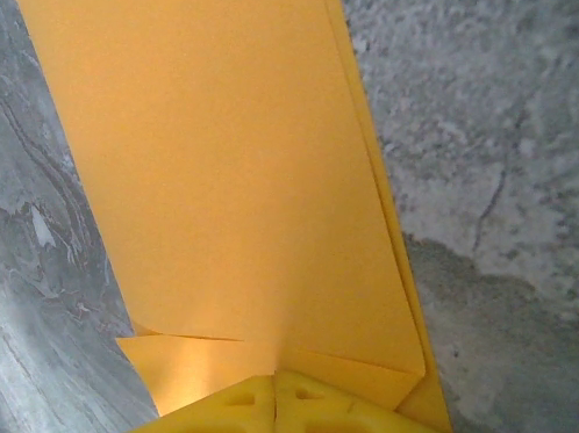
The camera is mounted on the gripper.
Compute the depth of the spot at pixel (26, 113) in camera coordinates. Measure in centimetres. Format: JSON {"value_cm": 15.2}
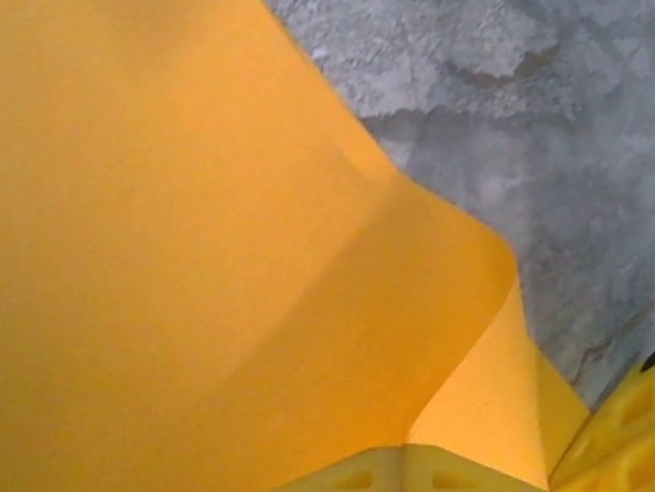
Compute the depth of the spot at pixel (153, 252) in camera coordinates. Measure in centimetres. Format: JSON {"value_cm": 11.3}
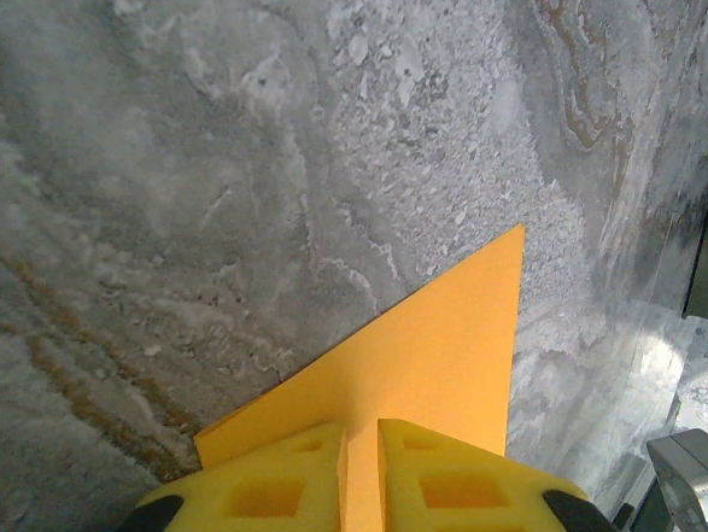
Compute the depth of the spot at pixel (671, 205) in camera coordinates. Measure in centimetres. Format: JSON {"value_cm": 25.2}
